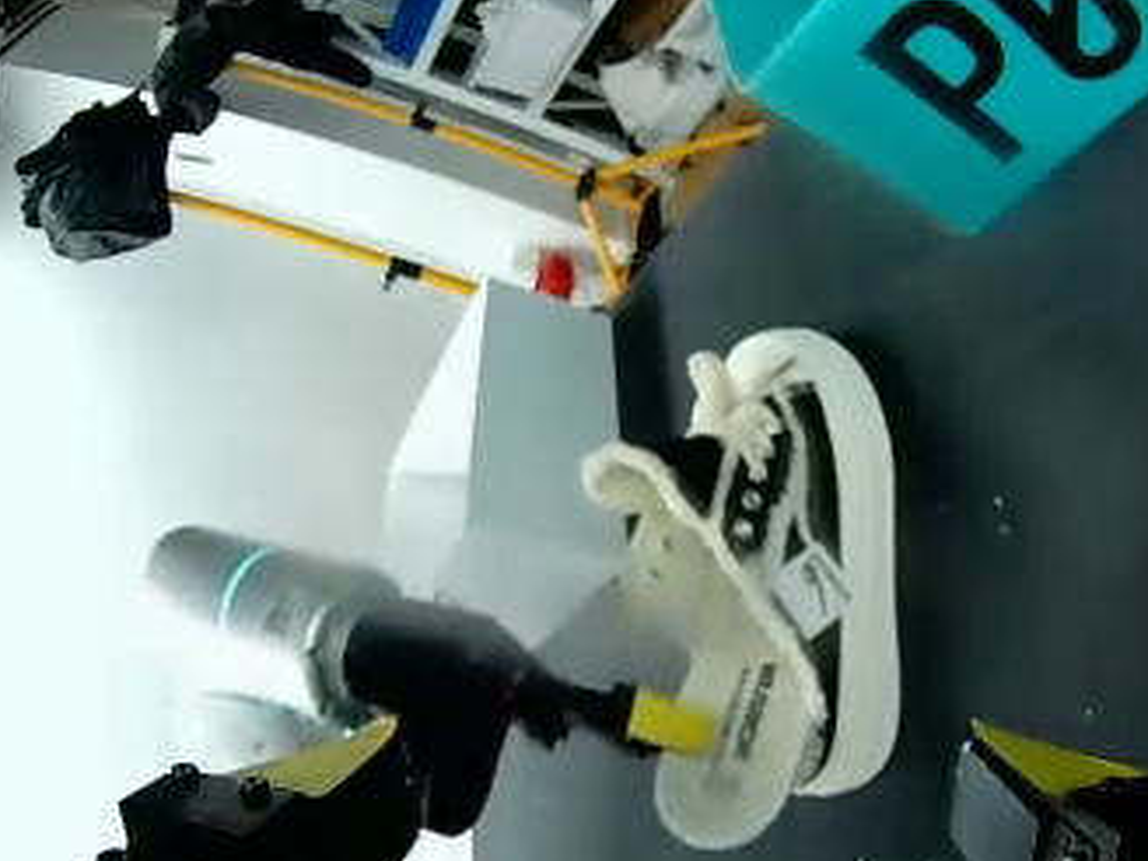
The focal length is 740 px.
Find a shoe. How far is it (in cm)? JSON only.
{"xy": [761, 561], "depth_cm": 33.8}
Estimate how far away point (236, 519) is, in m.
1.579
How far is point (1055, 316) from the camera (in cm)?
30.8
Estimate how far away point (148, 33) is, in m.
1.619
